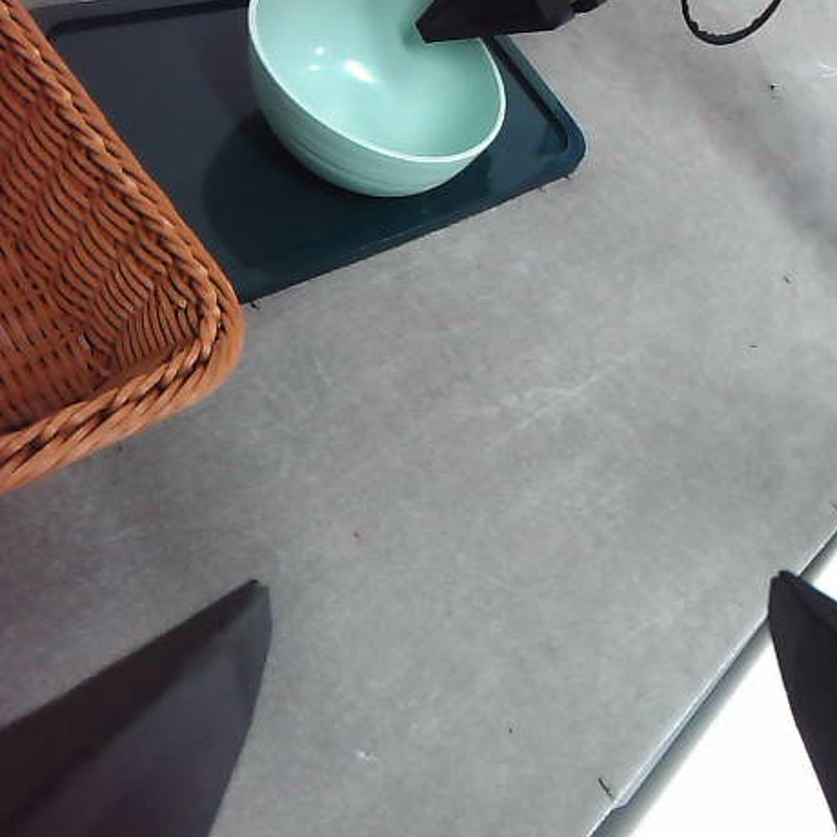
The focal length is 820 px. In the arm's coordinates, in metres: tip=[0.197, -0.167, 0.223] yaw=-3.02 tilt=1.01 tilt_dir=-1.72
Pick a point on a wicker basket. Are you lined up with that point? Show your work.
Wicker basket: at (82, 317)
Going straight down, the gripper lands at: (289, 802)
Error right in the image ~ -0.105 m
Error up in the image ~ 0.153 m
Image right, in the arm's axes = (cos(yaw), sin(yaw)) = (cos(-3.02), sin(-3.02)) = (-0.993, -0.121)
Image up, in the arm's axes = (-sin(yaw), cos(yaw)) = (0.121, -0.993)
Move = error right * image right + error up * image up = -0.105 * (-0.993, -0.121) + 0.153 * (0.121, -0.993) = (0.123, -0.139) m
Goal = tip + move = (0.197, -0.167) + (0.123, -0.139) = (0.320, -0.306) m
Distance to move = sqrt(0.123**2 + (-0.139)**2) = 0.186 m
Lined up (within 0.02 m)? 0.186 >= 0.02, so no
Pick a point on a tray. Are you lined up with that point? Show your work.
Tray: at (159, 59)
Going straight down, the gripper lands at: (289, 802)
Error right in the image ~ -0.113 m
Error up in the image ~ 0.308 m
Image right, in the arm's axes = (cos(yaw), sin(yaw)) = (cos(-3.02), sin(-3.02)) = (-0.993, -0.121)
Image up, in the arm's axes = (-sin(yaw), cos(yaw)) = (0.121, -0.993)
Move = error right * image right + error up * image up = -0.113 * (-0.993, -0.121) + 0.308 * (0.121, -0.993) = (0.149, -0.292) m
Goal = tip + move = (0.197, -0.167) + (0.149, -0.292) = (0.346, -0.459) m
Distance to move = sqrt(0.149**2 + (-0.292)**2) = 0.328 m
Lined up (within 0.02 m)? 0.328 >= 0.02, so no
